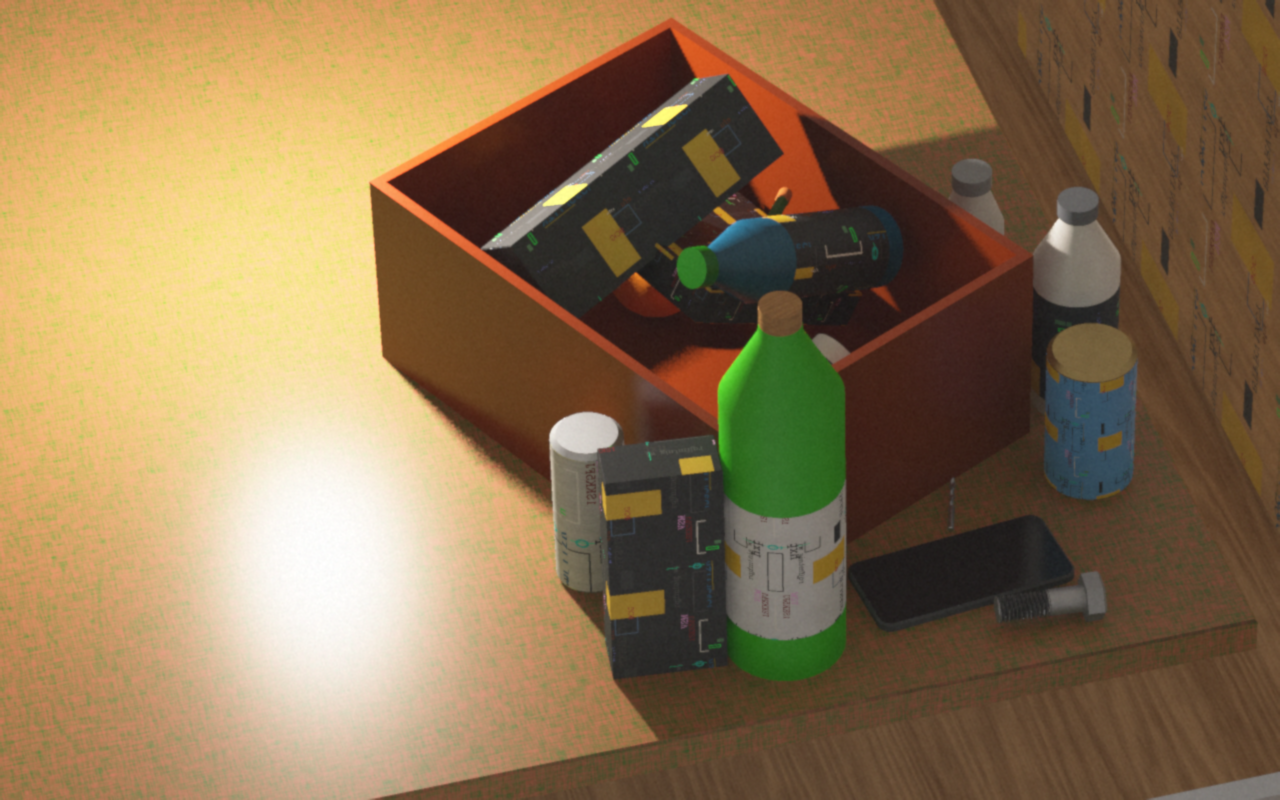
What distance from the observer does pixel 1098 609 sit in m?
4.076

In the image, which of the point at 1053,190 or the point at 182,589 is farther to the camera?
the point at 1053,190

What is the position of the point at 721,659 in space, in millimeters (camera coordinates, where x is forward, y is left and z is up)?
(4061, -58, -185)

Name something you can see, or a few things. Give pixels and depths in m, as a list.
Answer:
- box (663, 556): 3.990 m
- can (1090, 411): 4.132 m

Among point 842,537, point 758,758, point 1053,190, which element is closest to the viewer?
point 842,537

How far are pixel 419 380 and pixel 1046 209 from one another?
5.613 ft

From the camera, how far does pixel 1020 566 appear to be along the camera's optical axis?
13.542 feet

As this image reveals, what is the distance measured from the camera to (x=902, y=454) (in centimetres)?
415.5

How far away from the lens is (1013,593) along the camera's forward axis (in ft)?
13.479

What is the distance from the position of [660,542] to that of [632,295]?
1.280 feet

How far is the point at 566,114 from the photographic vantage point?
4.336 meters

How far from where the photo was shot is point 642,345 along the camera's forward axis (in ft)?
14.237

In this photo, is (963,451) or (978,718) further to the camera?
(978,718)

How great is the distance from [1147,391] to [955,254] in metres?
1.502

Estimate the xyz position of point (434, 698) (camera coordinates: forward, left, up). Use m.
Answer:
(4.050, 0.146, -0.213)

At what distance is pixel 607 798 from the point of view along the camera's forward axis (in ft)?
17.250

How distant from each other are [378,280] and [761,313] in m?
0.498

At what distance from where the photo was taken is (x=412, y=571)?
13.628 feet
